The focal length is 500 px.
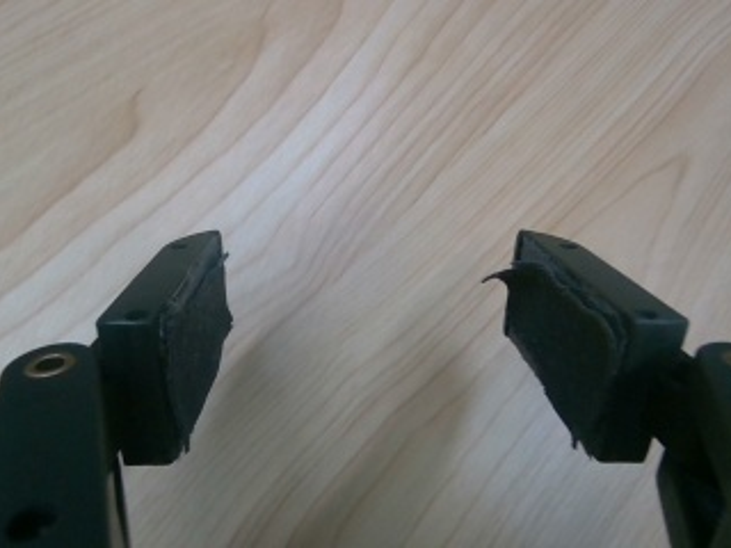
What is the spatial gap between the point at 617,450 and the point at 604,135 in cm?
12.7

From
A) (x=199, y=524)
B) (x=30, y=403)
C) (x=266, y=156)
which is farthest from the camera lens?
(x=266, y=156)

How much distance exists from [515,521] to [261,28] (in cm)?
17.0

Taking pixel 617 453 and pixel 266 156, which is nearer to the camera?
pixel 617 453

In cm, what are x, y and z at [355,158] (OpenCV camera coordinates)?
(-0.4, -3.7, 15.7)

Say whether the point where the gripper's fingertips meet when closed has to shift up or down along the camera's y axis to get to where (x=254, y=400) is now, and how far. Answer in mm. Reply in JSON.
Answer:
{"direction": "down", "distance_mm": 26}

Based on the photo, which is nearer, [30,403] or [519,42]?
[30,403]

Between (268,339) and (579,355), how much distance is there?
79mm

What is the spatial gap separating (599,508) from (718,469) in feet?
0.266

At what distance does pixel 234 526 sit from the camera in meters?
0.117

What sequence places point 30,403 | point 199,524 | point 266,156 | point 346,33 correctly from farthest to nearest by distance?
point 346,33
point 266,156
point 199,524
point 30,403

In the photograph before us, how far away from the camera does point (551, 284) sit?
0.303ft

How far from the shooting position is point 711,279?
0.158 m

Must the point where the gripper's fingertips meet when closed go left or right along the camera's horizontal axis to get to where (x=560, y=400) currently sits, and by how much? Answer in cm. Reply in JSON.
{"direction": "right", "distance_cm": 3.2}

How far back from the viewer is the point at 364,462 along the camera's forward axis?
12.6 cm

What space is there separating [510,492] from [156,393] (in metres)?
0.096

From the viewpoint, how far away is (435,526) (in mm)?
124

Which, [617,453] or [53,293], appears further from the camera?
[53,293]

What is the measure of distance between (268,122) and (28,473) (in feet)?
0.416

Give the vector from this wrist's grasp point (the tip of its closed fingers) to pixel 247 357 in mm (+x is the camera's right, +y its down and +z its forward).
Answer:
(-34, 16, 17)

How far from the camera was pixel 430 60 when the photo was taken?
0.174 meters

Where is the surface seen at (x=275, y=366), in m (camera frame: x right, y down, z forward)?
(-0.024, 0.025, 0.130)

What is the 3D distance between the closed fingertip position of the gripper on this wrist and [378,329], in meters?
0.026

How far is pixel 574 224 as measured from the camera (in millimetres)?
159

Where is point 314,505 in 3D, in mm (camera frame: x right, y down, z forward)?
(-13, 57, 121)

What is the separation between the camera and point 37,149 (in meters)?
0.142

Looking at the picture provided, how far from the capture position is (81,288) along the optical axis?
13.0 centimetres
